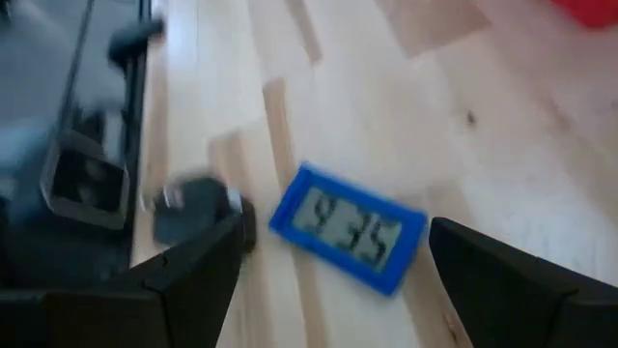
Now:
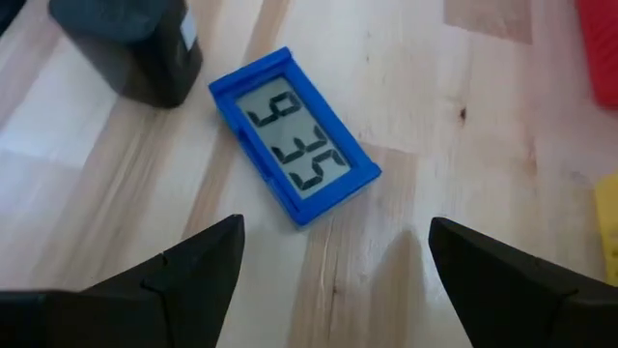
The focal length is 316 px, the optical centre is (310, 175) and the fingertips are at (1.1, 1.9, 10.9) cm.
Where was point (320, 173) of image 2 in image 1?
[381, 243]
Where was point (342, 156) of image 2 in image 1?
[389, 219]
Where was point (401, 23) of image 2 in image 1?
[376, 82]
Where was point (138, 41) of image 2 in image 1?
[208, 227]
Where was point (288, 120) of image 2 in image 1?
[335, 216]
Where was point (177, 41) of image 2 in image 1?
[232, 212]
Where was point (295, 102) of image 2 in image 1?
[331, 200]
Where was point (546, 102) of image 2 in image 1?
[538, 60]
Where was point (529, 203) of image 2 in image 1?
[585, 156]
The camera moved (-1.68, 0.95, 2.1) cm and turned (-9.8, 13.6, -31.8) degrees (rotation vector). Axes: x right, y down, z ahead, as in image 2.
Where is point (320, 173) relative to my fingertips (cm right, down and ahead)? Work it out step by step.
In image 1: (381, 243)
Lens distortion: small
Corrected for the turn = (381, 243) rotated by (9.8, -13.6, 31.8) degrees = (277, 196)
Parallax in x = 277 - 320 = -43 px
Pixels from centre = 277 - 310 = -33 px
Depth = (focal length × move right - pixels from centre × move ahead) / parallax = (316 × (-1.68) - (-33) × 2.1) / (-43) = (-530.88 - (-69.3)) / (-43) = -461.58 / (-43) = 10.7 cm
Right of the camera = (x - centre x) × depth / focal length = (320 - 310) × 10.7 / 316 = 0.3 cm
Down from the camera = (y - centre y) × depth / focal length = (173 - 175) × 10.7 / 316 = -0.1 cm
From the fingertips = (right, down, depth) - fingertips = (0.3, -0.1, 10.7) - (1.1, 1.9, 10.9) = (-0.8, -2.0, -0.2) cm
Between the fingers? no
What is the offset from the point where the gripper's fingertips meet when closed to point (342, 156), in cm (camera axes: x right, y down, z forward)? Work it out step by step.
In image 1: (389, 219)
Lens distortion: small
Corrected for the turn = (389, 219) rotated by (9.8, -13.6, 31.8) degrees = (296, 180)
Parallax in x = 296 - 342 = -46 px
Pixels from centre = 296 - 310 = -14 px
Depth = (focal length × move right - pixels from centre × move ahead) / parallax = (316 × (-1.68) - (-14) × 2.1) / (-46) = (-530.88 - (-29.4)) / (-46) = -501.48 / (-46) = 10.9 cm
Right of the camera = (x - centre x) × depth / focal length = (342 - 310) × 10.9 / 316 = 1.1 cm
Down from the camera = (y - centre y) × depth / focal length = (156 - 175) × 10.9 / 316 = -0.7 cm
From the fingertips = (right, down, depth) - fingertips = (1.1, -0.7, 10.9) - (1.1, 1.9, 10.9) = (0.0, -2.6, 0.0) cm
Between the fingers? no
